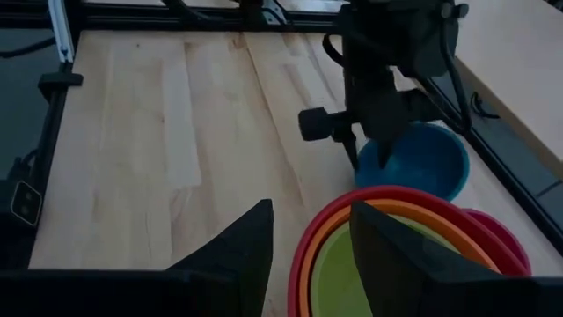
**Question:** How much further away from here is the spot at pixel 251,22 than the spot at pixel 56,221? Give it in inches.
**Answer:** 12.5

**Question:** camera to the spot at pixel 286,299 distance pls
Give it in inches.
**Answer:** 13.1

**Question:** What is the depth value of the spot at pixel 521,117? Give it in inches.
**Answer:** 23.5

